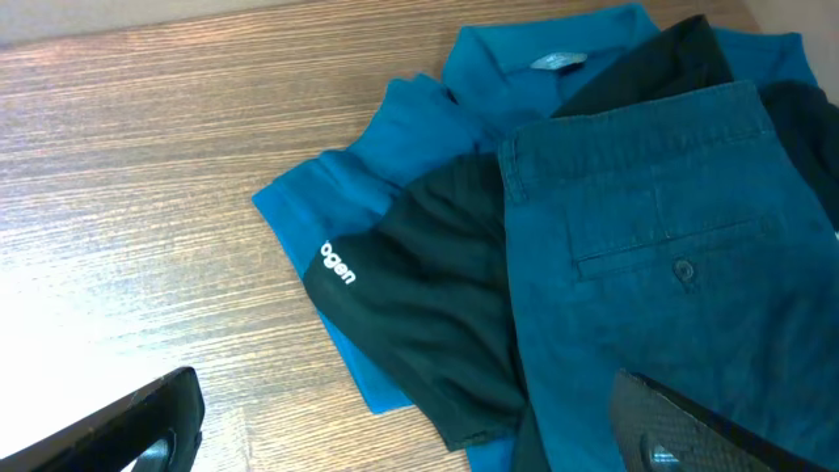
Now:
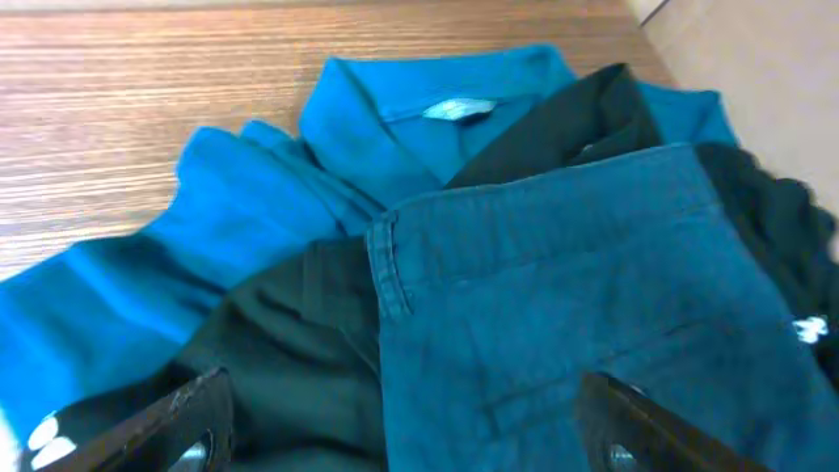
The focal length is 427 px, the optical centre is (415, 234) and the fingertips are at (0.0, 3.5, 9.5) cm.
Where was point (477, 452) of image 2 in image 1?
[568, 288]
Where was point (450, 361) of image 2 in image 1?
[551, 231]
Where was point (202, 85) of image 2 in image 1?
[376, 50]
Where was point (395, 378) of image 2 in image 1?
[514, 239]
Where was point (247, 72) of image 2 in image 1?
[403, 39]
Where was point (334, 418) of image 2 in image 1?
[472, 266]
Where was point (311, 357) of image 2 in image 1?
[457, 229]
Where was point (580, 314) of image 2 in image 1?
[645, 208]
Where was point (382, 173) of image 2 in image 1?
[501, 110]
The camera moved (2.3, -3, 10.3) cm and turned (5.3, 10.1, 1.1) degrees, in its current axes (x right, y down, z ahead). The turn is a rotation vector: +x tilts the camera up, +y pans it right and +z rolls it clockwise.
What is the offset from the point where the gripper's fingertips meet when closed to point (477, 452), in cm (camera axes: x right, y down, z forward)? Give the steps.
Same point in image 1: (568, 288)
Lens distortion: small
With the camera's turn undone = (568, 288) rotated by (-5.3, -10.1, -1.1) degrees = (490, 323)
Disparity in y = 323 − 452 = -129 px
Pixels from centre = 323 − 234 = 89 px
Depth = (focal length × move down − pixels from centre × move ahead) / disparity = (427 × (-3) − 89 × 10.3) / (-129) = (-1281 − 916.7) / (-129) = -2197.7 / (-129) = 17.0 cm
Right of the camera = (x − centre x) × depth / focal length = (477 − 415) × 17.0 / 427 = 2.5 cm
Down from the camera = (y − centre y) × depth / focal length = (452 − 234) × 17.0 / 427 = 8.7 cm
Offset = (right, down, depth) − fingertips = (2.5, 8.7, 17.0) − (0.0, 3.5, 9.5) = (2.5, 5.2, 7.5) cm
Is that point where the fingertips would close? no
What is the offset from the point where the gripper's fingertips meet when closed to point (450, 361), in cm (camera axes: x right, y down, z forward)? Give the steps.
Same point in image 1: (551, 231)
Lens distortion: small
With the camera's turn undone = (551, 231) rotated by (-5.3, -10.1, -1.1) degrees = (472, 268)
Disparity in y = 268 − 361 = -93 px
Pixels from centre = 268 − 234 = 34 px
Depth = (focal length × move down − pixels from centre × move ahead) / disparity = (427 × (-3) − 34 × 10.3) / (-93) = (-1281 − 350.2) / (-93) = -1631.2 / (-93) = 17.5 cm
Right of the camera = (x − centre x) × depth / focal length = (450 − 415) × 17.5 / 427 = 1.4 cm
Down from the camera = (y − centre y) × depth / focal length = (361 − 234) × 17.5 / 427 = 5.2 cm
Offset = (right, down, depth) − fingertips = (1.4, 5.2, 17.5) − (0.0, 3.5, 9.5) = (1.4, 1.7, 8.0) cm
Is that point where the fingertips would close? no
